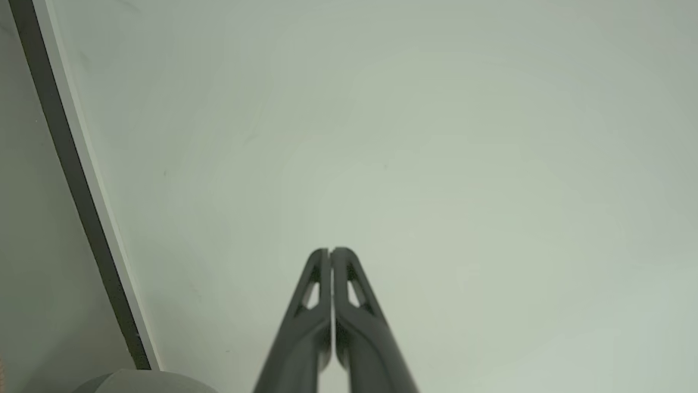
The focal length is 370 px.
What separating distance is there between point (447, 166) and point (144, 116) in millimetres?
551

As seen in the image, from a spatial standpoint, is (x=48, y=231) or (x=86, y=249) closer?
(x=48, y=231)

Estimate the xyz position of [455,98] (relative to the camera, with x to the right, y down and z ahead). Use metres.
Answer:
(0.179, -0.165, 0.653)

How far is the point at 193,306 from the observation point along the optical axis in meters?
0.81

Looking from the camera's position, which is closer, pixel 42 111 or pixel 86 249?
pixel 42 111

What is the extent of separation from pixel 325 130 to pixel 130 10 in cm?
35.9

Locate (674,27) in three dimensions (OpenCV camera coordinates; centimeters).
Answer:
(51.7, -26.9, 62.1)

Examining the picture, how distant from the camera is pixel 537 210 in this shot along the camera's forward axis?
29.38 inches

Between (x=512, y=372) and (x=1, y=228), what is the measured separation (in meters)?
1.11

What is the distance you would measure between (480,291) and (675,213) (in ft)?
1.33

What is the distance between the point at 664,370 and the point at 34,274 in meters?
1.43

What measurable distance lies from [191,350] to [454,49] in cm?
86.5

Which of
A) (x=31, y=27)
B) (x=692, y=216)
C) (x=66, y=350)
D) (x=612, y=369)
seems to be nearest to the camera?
(x=31, y=27)

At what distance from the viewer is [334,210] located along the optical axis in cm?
72.6

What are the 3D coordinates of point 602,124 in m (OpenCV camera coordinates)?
(0.446, -0.125, 0.683)

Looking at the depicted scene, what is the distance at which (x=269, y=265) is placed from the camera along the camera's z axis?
771 millimetres

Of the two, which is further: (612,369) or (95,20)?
(612,369)

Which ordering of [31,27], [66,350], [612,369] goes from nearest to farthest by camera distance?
[31,27] → [66,350] → [612,369]

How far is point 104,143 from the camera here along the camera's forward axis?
0.65 m

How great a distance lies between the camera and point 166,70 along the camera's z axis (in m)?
0.61

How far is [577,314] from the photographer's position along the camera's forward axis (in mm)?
852

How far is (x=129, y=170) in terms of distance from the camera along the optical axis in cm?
67.4

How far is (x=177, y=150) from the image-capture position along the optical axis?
2.174ft
